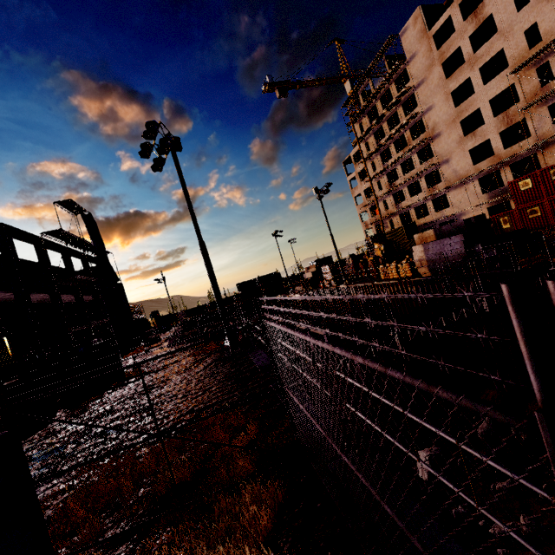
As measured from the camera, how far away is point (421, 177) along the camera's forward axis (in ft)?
148

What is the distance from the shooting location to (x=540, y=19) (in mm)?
26922

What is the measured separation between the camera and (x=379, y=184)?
187 feet

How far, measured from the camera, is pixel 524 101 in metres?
29.9

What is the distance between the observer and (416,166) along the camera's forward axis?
45.1m

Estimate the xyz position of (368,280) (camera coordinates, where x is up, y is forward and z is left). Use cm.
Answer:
(-31, 2838, -927)

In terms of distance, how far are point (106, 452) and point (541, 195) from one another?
34.4 metres

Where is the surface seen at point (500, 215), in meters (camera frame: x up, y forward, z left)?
(6.24, 27.91, -22.46)

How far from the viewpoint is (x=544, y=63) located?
2773cm

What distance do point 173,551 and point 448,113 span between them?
49657 millimetres

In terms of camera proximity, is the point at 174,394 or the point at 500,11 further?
the point at 500,11

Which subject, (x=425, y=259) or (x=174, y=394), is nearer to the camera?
(x=174, y=394)

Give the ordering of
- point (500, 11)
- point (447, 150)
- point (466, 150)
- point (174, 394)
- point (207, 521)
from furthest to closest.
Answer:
point (447, 150) > point (466, 150) > point (500, 11) > point (174, 394) > point (207, 521)

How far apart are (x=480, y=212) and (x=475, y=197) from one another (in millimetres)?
2129

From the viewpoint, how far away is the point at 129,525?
13.2 feet

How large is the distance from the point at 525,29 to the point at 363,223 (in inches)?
1491

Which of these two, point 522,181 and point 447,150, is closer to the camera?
point 522,181

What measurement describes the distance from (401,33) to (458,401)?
5712cm

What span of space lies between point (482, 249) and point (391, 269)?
8396mm

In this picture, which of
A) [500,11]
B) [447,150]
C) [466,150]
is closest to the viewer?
[500,11]

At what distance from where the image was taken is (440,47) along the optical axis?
3766 centimetres

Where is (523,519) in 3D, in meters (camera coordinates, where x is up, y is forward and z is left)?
(-5.39, 6.18, -5.47)

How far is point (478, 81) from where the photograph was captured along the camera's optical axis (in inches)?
1316
